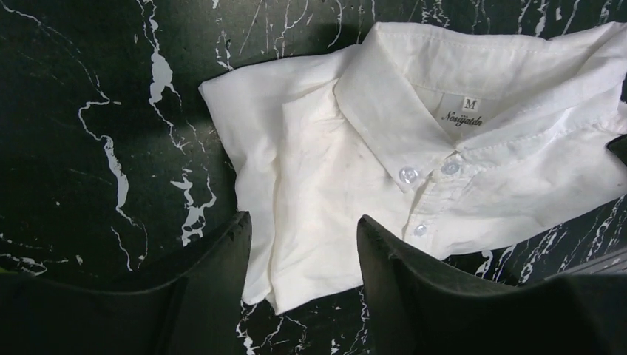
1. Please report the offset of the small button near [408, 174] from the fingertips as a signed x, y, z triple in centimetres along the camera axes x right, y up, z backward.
(7.3, 2.2, -7.6)
